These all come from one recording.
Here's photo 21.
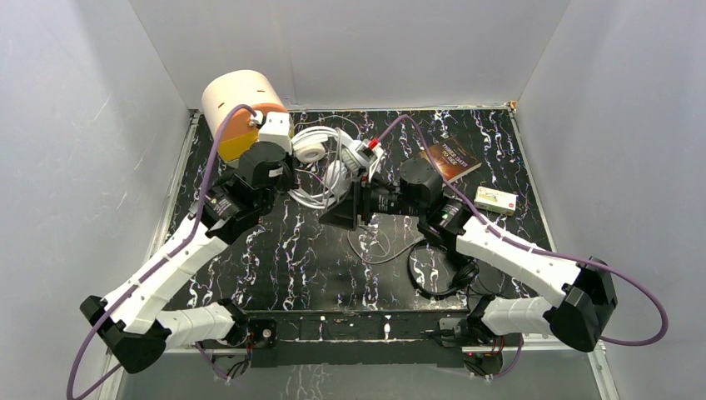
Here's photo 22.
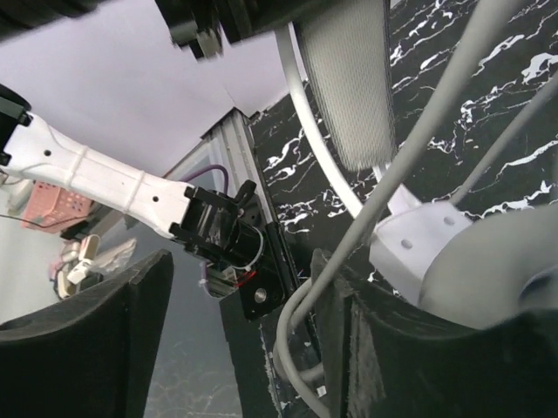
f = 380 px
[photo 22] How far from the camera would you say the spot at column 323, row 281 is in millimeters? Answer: The depth is 118 millimetres.
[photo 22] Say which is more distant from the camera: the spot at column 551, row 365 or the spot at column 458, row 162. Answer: The farther one is the spot at column 458, row 162.
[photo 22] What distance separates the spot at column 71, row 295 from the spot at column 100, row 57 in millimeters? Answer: Roughly 533 millimetres in a straight line.
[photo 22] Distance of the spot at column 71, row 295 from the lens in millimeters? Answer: It's 830 millimetres away.
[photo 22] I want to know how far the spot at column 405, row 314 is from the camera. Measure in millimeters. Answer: I'd estimate 83 millimetres.
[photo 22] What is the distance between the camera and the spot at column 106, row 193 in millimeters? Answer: Maybe 408 millimetres.
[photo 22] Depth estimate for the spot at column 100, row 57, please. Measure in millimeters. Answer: The depth is 598 millimetres.
